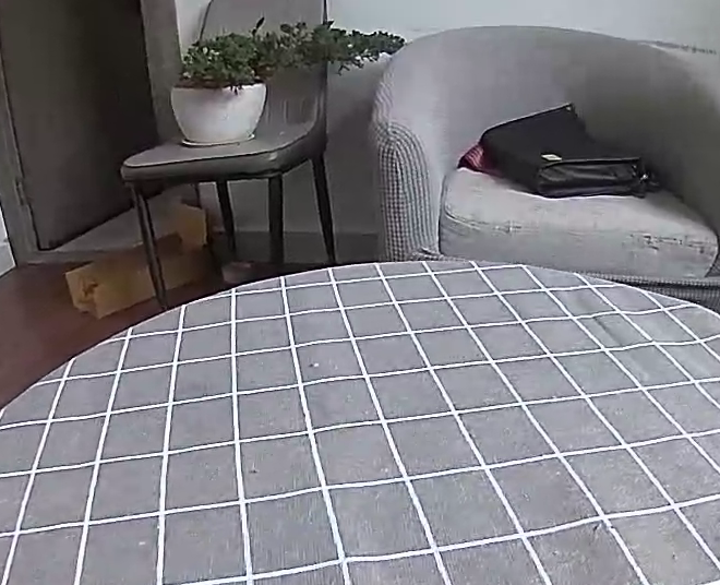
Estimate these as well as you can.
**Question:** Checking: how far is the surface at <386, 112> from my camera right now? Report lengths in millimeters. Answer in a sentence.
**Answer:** Relative to the camera, the surface at <386, 112> sits at a depth of 1030 millimeters.

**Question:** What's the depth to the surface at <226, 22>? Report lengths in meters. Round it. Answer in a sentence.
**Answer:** The surface at <226, 22> has a depth from the camera of 1.64 meters.

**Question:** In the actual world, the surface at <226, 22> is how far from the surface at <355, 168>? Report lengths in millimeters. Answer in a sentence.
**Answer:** The direct distance between the surface at <226, 22> and the surface at <355, 168> works out to 524 millimeters.

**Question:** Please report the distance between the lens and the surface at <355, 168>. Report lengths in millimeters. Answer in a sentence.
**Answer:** The camera sees the surface at <355, 168> at a depth of 1748 millimeters.

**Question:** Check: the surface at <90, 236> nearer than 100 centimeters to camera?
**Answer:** No.

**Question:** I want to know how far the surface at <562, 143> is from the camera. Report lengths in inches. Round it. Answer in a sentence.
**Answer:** The surface at <562, 143> has a depth from the camera of 51 inches.

